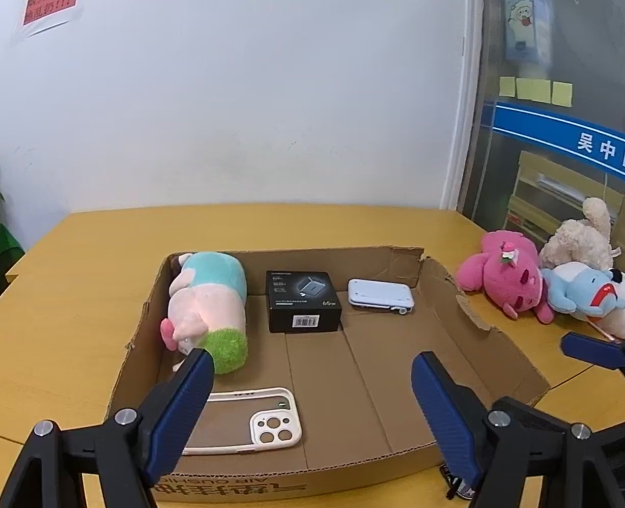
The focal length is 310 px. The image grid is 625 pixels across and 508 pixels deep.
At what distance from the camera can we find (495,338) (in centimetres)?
34.8

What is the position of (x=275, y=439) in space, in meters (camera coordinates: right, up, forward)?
(-0.037, -0.184, 0.271)

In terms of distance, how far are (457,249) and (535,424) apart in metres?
0.72

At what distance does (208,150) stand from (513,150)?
3.130 feet

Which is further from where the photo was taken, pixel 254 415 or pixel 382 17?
pixel 382 17

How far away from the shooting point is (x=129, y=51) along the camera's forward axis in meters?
0.62

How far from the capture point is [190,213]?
82.1 cm

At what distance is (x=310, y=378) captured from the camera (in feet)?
1.17

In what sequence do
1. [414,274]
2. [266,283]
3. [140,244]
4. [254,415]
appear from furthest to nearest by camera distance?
[140,244]
[414,274]
[266,283]
[254,415]

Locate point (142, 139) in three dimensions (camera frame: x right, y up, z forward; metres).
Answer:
(-0.484, 0.333, 0.757)

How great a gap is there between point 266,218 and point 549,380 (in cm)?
73.1

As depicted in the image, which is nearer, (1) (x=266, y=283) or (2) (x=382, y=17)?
(1) (x=266, y=283)

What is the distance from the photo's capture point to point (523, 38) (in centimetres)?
65.6

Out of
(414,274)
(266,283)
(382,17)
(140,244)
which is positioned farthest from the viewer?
(382,17)

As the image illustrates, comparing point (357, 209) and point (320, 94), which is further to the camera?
point (357, 209)

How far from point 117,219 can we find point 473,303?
90.0 centimetres

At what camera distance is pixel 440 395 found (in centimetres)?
8.5

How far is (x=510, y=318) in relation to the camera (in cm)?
49.7

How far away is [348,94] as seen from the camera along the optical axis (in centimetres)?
82.9

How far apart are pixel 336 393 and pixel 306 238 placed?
0.43 metres

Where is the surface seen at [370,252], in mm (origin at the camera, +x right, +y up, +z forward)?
(97, 2, 519)

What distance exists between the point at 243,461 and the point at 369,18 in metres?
1.04

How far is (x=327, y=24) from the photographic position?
71.2cm
